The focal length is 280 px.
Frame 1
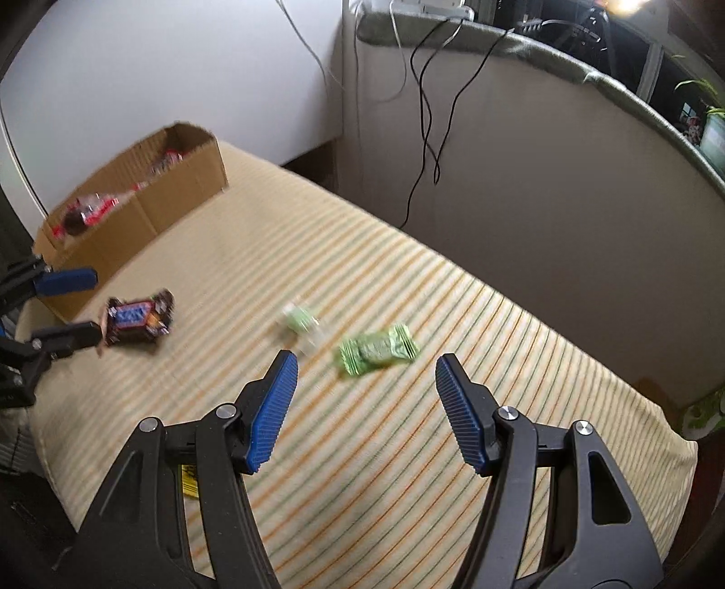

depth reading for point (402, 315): 19.0 centimeters
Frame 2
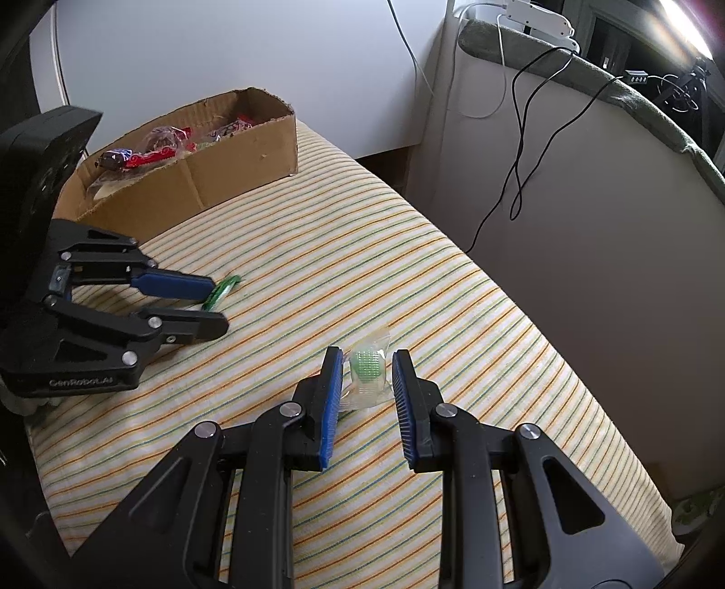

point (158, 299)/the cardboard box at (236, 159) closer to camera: Point (158, 299)
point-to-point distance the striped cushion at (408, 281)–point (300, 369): 8.9 centimeters
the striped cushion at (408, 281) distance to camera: 18.2 centimeters
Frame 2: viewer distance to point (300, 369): 14.5 centimeters
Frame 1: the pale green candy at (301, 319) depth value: 17.2 centimeters
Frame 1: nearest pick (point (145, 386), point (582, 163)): Point (145, 386)
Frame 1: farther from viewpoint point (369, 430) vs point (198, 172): Point (198, 172)
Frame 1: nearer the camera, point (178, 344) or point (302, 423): Point (302, 423)
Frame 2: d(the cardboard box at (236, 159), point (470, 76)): 44.4 centimeters
